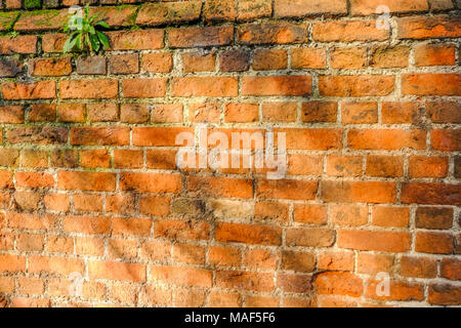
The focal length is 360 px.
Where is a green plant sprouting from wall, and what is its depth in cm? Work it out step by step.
Location: (85, 33)
Opposite edges: (67, 25), (108, 44)
Span in pixels = √((108 - 67)² + (44 - 25)²) = 45 px
Physical span ≈ 14.7 cm
Distance from the camera = focal length · physical span / span in pixels = 360 · 14.7 / 45 = 117.6 cm
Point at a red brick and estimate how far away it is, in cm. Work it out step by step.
Location: (374, 240)
Opposite edges: (338, 238), (410, 242)
Span in pixels = √((410 - 338)² + (242 - 238)²) = 72 px
Physical span ≈ 21.4 cm
Distance from the camera = focal length · physical span / span in pixels = 360 · 21.4 / 72 = 107.0 cm
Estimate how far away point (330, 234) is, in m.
1.09
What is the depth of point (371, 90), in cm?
104.6
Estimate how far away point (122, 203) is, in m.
1.17
